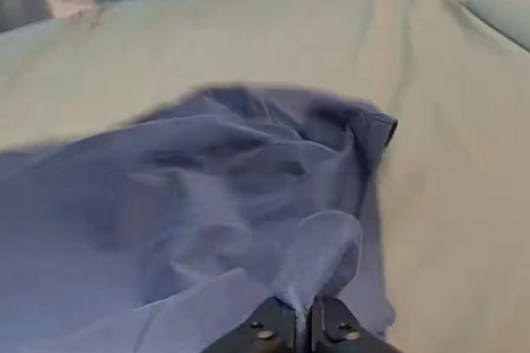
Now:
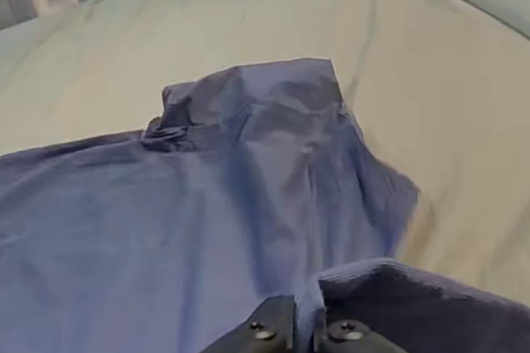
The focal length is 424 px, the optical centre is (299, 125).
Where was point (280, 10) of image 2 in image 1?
[303, 34]
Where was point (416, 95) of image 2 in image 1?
[459, 152]
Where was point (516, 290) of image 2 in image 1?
out of view
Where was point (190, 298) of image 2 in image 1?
out of view
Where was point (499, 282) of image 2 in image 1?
out of view
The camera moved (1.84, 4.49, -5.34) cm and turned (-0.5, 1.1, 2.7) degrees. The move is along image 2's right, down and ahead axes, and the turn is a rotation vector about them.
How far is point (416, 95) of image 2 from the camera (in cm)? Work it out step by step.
In image 1: (459, 152)
Lens distortion: too large to triangulate
Depth ≈ 41.6 cm
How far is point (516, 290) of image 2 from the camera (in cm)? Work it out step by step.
In image 1: out of view, so can't triangulate
Depth ≈ 23.3 cm
